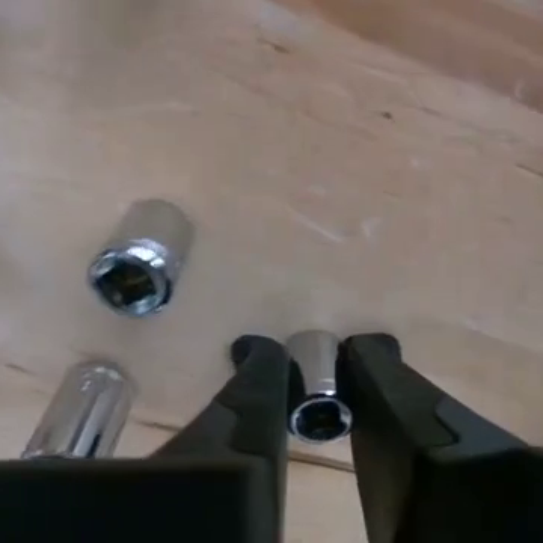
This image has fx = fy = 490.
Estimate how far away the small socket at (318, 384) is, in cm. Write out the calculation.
True size ≈ 2.2 cm
Edges: (318, 330), (320, 442)
Size in pixels = √((320 − 318)² + (442 − 330)²) = 112 px
Depth = focal length × true size / size in pixels = 490 × 2.2 / 112 = 9.6 cm
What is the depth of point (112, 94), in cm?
8.2
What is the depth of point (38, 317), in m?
0.105
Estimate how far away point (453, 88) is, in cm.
8.0
